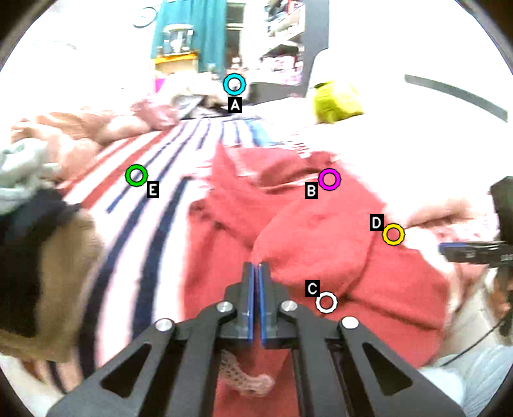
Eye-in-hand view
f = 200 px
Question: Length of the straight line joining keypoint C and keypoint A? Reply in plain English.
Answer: The distance separating keypoint C and keypoint A is roughly 124.7 in.

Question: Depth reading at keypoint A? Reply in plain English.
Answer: The range from the camera to keypoint A is 98.6 in.

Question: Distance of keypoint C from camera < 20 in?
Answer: yep

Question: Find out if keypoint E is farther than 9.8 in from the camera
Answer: yep

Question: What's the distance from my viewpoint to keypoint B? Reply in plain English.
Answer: The distance between the lens and keypoint B is 14.7 in.

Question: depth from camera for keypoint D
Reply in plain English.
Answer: By my estimate, keypoint D is 10.0 in from the camera.

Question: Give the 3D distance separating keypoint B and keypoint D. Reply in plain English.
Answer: In the real scene, keypoint B and keypoint D are separated by 6.8 in, point to point.

